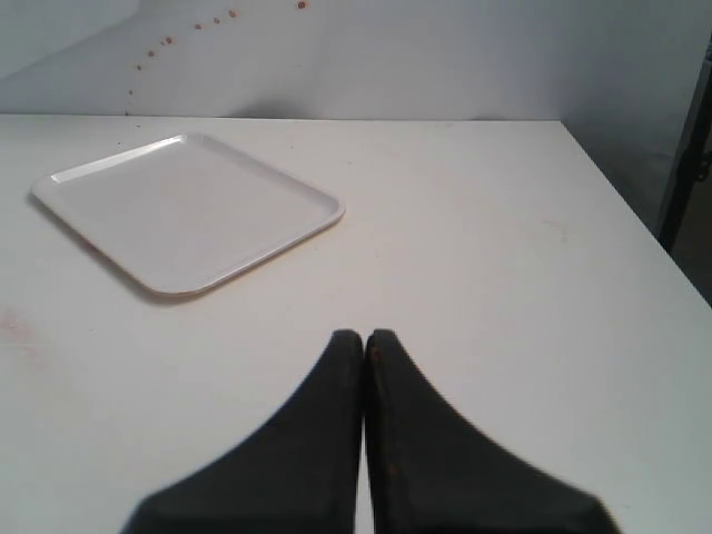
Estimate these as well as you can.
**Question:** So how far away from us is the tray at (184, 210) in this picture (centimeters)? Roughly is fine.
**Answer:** 52 centimeters

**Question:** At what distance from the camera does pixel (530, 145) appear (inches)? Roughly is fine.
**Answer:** 26 inches

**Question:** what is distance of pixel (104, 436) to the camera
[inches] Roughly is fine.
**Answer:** 12 inches

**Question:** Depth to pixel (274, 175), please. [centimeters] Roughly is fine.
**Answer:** 58 centimeters

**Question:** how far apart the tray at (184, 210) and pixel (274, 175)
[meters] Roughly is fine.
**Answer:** 0.11 meters

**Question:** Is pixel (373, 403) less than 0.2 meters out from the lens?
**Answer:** yes

